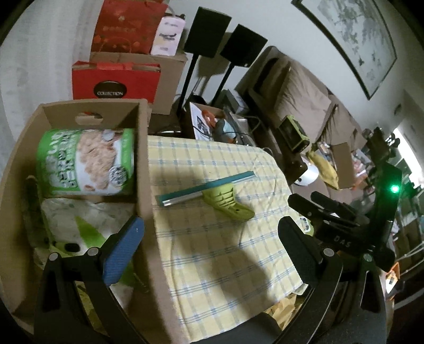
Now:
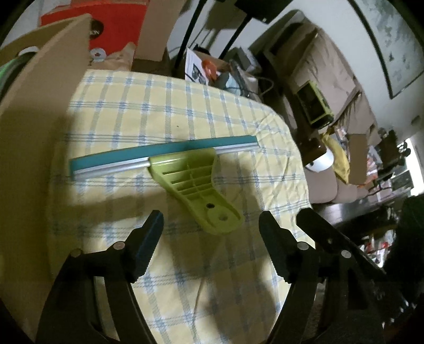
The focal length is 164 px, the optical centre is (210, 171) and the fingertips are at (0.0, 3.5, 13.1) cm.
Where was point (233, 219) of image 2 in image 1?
[251, 215]
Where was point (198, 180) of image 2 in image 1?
[228, 199]
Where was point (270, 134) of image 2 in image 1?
[262, 167]
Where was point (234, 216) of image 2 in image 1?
[251, 213]
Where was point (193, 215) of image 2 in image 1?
[231, 215]
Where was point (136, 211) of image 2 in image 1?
[201, 219]
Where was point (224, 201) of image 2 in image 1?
[243, 207]
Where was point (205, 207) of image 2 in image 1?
[235, 211]
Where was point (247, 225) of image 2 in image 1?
[256, 221]
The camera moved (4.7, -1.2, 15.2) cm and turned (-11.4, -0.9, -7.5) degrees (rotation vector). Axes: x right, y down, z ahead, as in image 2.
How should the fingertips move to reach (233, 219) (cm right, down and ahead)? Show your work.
Same point in image 1: (251, 215)
Lens distortion: small
With the camera's turn undone = (251, 215) rotated by (11.4, 0.9, 7.5) degrees = (248, 186)
Disparity in y = 186 − 219 = -33 px
Pixels from centre = 186 − 171 = 15 px
Depth = (focal length × move down − pixels from centre × move ahead) ÷ disparity = (164 × (-1.2) − 15 × 15.2) ÷ (-33) = (-196.8 − 228) ÷ (-33) = -424.8 ÷ (-33) = 12.9 cm
Right of the camera ≈ 1.9 cm
Down from the camera ≈ 4.0 cm
Offset = (right, down, depth) − fingertips = (1.9, 4.0, 12.9) − (0.0, 3.5, 13.1) = (1.9, 0.5, -0.2) cm
Between the fingers? yes
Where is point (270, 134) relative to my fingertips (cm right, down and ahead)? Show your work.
Same point in image 1: (262, 167)
Lens distortion: small
With the camera's turn undone = (262, 167) rotated by (11.4, 0.9, 7.5) degrees = (268, 141)
Disparity in y = 141 − 134 = 7 px, too small to triangulate
Depth by eye ≈ 26.6 cm
Right of the camera ≈ 10.4 cm
Down from the camera ≈ -6.3 cm
Offset = (right, down, depth) − fingertips = (10.4, -6.3, 26.6) − (0.0, 3.5, 13.1) = (10.4, -9.8, 13.5) cm
Between the fingers? no
